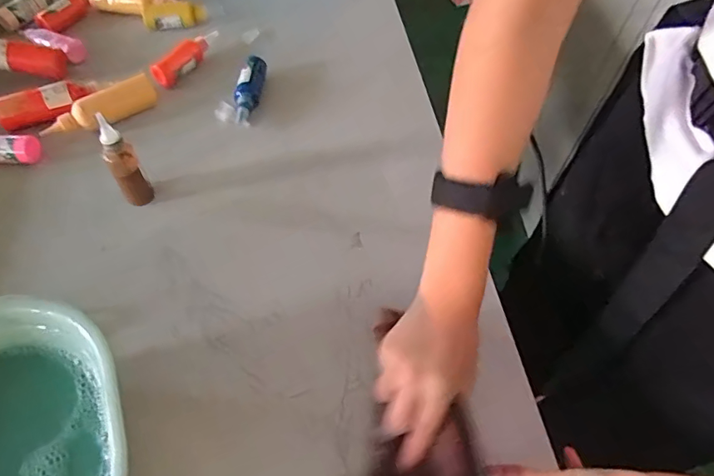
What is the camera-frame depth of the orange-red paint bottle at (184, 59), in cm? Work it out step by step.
Edges: (155, 81), (218, 31)
Actual span across the view ≈ 10.7 cm
Apparent span = √((218 − 155)² + (81 − 31)²) = 80 px
Focal length ≈ 480 px
Distance from the camera = focal length × actual span ÷ apparent span = 480 × 10.7 ÷ 80 = 64.2 cm
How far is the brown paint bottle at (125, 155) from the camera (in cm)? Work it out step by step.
Edges: (96, 114), (147, 204)
Actual span across the view ≈ 10.6 cm
Apparent span = √((147 − 96)² + (204 − 114)²) = 103 px
Distance from the camera = focal length × actual span ÷ apparent span = 480 × 10.6 ÷ 103 = 49.4 cm
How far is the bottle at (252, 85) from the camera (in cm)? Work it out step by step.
Edges: (258, 56), (239, 123)
Actual span across the view ≈ 8.7 cm
Apparent span = √((258 − 239)² + (123 − 56)²) = 70 px
Distance from the camera = focal length × actual span ÷ apparent span = 480 × 8.7 ÷ 70 = 59.7 cm
